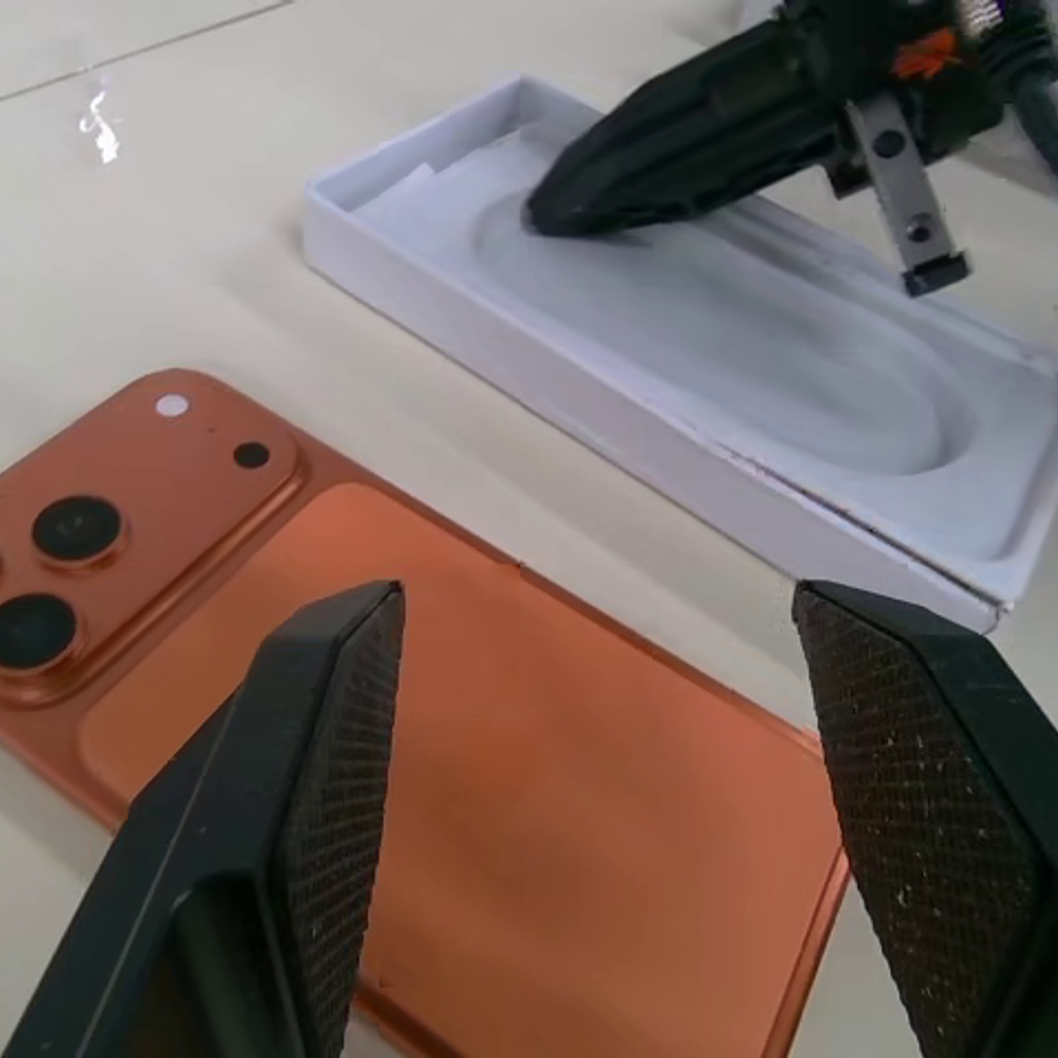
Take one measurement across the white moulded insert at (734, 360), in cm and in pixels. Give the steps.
Physical size ≈ 18.4 cm
Opposite edges: (367, 155), (1044, 534)
Apparent size = √((1044 − 367)² + (534 − 155)²) = 776 px
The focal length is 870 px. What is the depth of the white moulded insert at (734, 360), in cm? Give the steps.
Distance = focal length × physical size ÷ apparent size = 870 × 18.4 ÷ 776 = 20.6 cm
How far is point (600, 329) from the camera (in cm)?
21.4
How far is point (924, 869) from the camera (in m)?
0.072
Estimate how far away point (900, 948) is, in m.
0.077
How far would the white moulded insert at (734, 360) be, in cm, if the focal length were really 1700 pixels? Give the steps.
Distance = focal length × physical size ÷ apparent size = 1700 × 18.4 ÷ 776 = 40.3 cm
